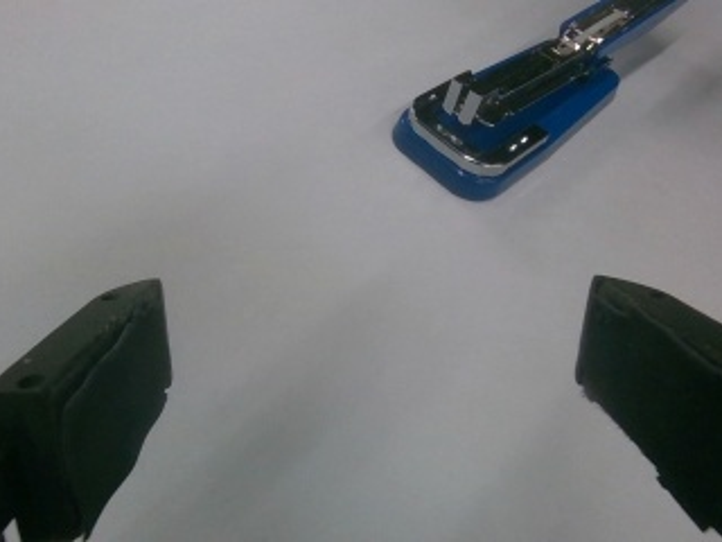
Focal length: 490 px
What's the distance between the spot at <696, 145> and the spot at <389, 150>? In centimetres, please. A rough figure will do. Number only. 16
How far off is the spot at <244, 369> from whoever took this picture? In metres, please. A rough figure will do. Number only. 0.16
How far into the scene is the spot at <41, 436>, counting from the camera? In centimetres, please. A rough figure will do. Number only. 6
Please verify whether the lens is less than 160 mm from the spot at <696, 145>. no
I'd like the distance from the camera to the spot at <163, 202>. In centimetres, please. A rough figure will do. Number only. 19
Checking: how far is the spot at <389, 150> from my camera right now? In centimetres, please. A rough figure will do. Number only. 22
